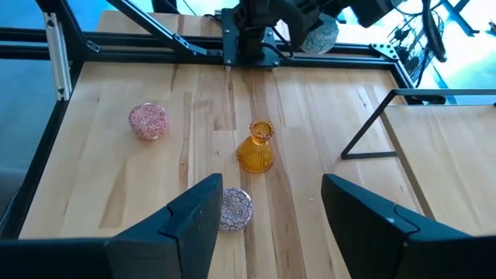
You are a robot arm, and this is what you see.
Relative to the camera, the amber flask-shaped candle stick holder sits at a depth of 0.426 m.
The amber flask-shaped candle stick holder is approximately 0.057 m in width.
